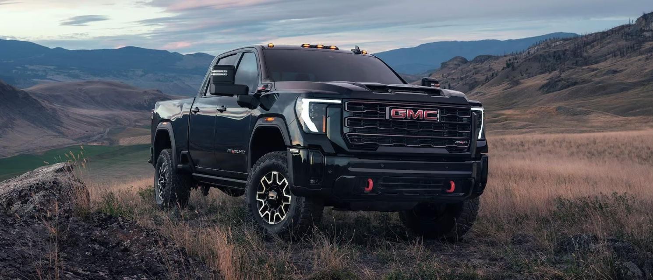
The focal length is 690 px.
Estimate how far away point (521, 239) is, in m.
7.38
